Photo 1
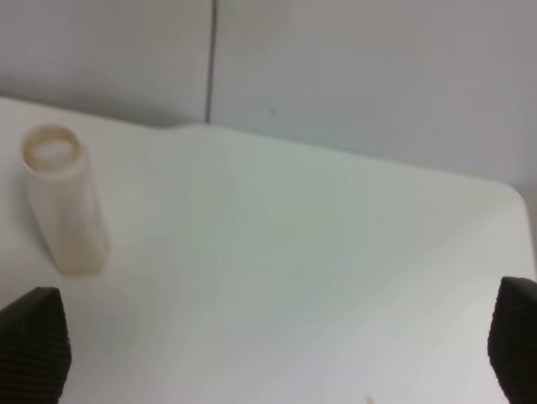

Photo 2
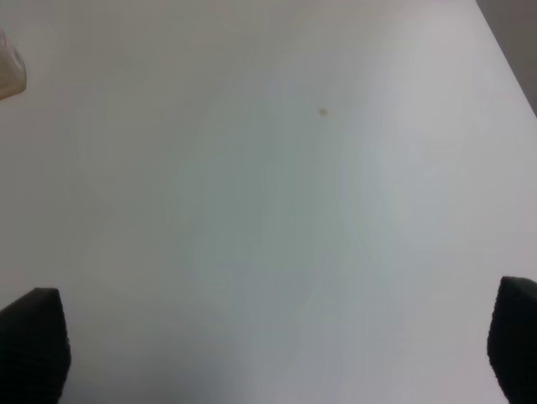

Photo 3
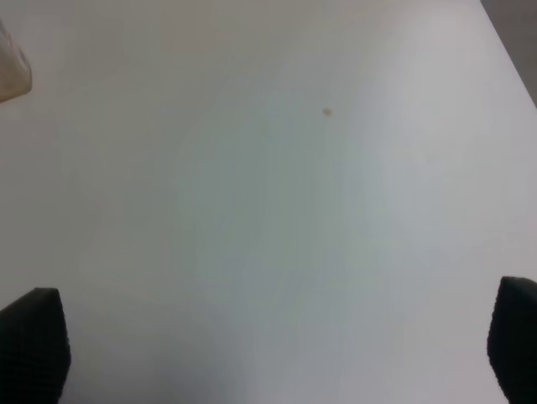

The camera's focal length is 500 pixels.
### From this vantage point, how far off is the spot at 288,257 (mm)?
approximately 376 mm

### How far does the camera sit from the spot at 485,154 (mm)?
approximately 421 mm

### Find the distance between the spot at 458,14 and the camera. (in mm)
approximately 517 mm

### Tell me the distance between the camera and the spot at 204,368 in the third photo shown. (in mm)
approximately 335 mm

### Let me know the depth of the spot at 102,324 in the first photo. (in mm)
approximately 437 mm

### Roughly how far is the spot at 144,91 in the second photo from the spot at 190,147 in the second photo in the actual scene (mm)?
approximately 83 mm

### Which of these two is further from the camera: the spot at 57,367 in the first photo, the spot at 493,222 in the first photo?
the spot at 493,222 in the first photo

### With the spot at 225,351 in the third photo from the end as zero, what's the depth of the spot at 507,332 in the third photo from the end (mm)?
approximately -323 mm

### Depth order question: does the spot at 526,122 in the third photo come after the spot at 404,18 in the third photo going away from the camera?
no

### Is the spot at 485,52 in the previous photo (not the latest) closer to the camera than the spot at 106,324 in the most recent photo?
no

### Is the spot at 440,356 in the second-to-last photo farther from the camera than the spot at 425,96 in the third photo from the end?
no

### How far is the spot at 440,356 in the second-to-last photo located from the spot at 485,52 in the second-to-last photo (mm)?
approximately 301 mm

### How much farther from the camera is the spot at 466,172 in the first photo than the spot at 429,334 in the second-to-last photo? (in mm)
248 mm

